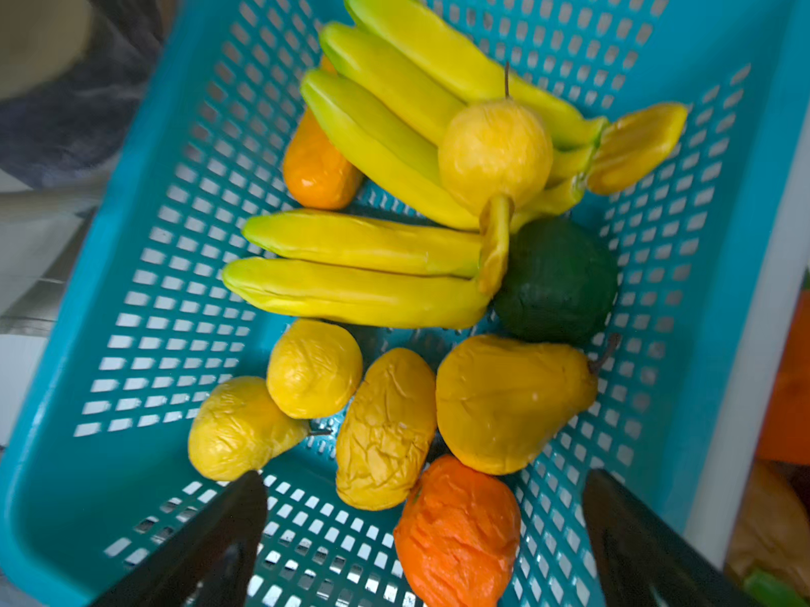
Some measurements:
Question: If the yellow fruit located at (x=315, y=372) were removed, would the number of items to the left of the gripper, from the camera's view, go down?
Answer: Yes.

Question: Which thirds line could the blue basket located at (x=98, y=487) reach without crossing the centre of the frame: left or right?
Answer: Left.

